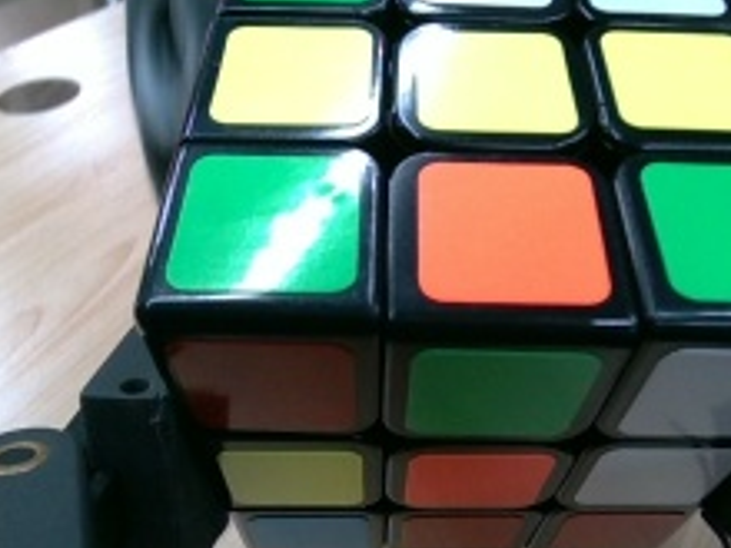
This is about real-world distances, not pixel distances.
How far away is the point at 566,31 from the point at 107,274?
243mm

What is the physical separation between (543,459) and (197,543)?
4.1 cm

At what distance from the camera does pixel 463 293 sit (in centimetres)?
6.5

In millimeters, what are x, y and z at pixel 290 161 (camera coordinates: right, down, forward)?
(-7, -11, 73)

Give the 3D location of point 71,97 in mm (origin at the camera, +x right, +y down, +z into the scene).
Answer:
(-172, -103, 429)

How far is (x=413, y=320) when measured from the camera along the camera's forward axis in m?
0.064

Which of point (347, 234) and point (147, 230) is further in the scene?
point (147, 230)

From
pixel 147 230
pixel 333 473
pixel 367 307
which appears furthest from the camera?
pixel 147 230

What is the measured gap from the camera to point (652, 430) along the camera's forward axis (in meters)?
0.076

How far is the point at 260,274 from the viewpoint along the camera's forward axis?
0.066 m

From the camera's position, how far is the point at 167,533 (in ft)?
0.248

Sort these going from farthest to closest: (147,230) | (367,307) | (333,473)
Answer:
(147,230) → (333,473) → (367,307)

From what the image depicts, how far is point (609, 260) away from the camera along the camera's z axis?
0.067 m

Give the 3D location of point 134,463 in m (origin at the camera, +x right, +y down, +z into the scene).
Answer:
(-0.024, 0.019, 0.074)

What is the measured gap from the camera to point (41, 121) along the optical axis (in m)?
0.406

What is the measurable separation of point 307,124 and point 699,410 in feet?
0.164

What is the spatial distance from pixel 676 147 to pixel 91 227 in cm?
28.9

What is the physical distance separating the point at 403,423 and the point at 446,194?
0.080ft

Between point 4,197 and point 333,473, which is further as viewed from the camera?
point 4,197

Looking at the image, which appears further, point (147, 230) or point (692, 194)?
point (147, 230)

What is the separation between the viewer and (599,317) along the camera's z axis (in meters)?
0.063

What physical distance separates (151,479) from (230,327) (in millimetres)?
22

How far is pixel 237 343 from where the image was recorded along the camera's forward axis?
6.6 centimetres
